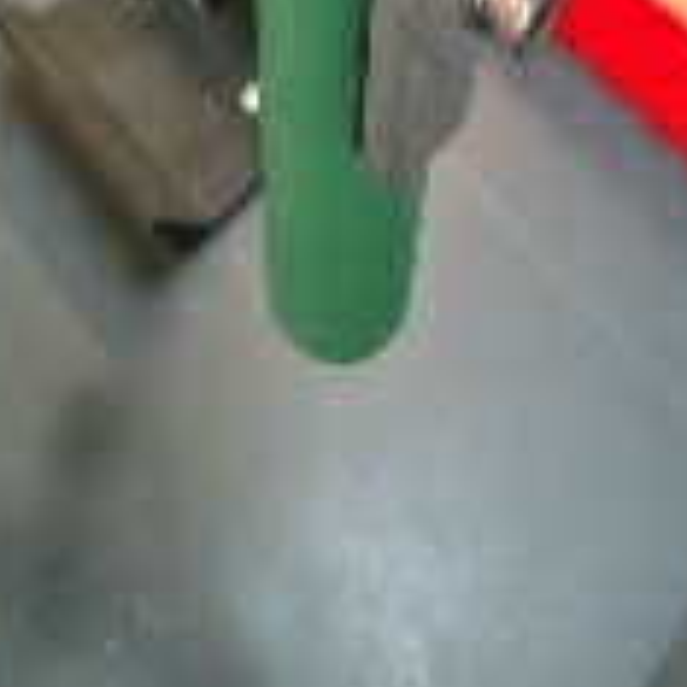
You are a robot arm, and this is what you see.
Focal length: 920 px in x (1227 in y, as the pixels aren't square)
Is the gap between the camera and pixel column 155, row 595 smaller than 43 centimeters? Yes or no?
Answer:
yes
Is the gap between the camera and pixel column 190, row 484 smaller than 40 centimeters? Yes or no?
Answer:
yes
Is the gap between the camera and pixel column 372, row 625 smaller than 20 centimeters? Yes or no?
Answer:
no
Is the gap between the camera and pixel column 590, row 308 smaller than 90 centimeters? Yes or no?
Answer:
yes
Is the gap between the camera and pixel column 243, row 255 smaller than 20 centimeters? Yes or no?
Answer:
no
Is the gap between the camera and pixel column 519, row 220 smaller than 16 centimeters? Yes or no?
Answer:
no
